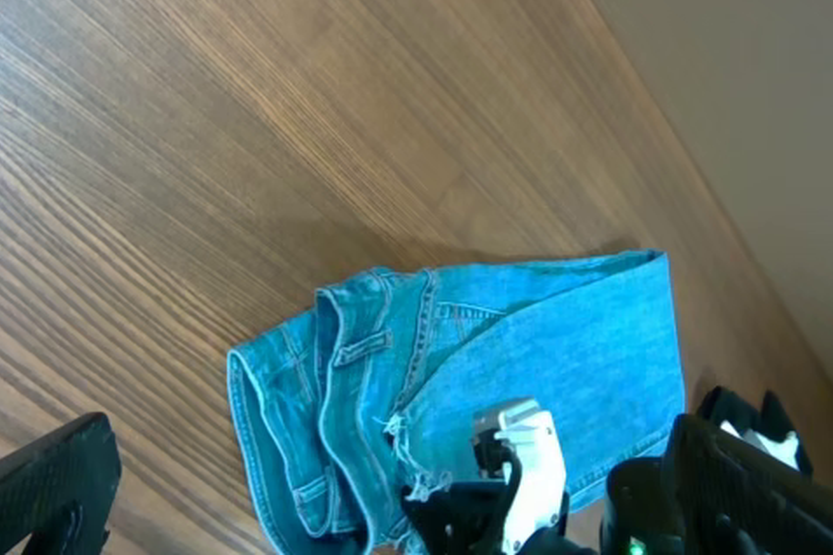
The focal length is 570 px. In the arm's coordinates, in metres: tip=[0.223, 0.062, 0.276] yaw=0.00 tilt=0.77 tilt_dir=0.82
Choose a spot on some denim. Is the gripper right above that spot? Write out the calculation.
Denim: pixel (362, 386)
Where the gripper would land: (125, 326)
Error right in the picture ≈ 0.159 m
Error up in the picture ≈ -0.047 m
Picture right, in the arm's axes = (cos(yaw), sin(yaw)) = (cos(0.00), sin(0.00)) = (1.000, 0.000)
Picture up, in the arm's axes = (-sin(yaw), cos(yaw)) = (0.000, 1.000)
Move = error right · picture right + error up · picture up = 0.159 · (1.000, 0.000) + (-0.047) · (0.000, 1.000) = (0.159, -0.047) m
Target = tip + move = (0.223, 0.062) + (0.159, -0.047) = (0.382, 0.015) m
Length of the move = √(0.159² + (-0.047)²) = 0.166 m
Lined up (within 0.02 m)? 0.166 ≥ 0.02, so no
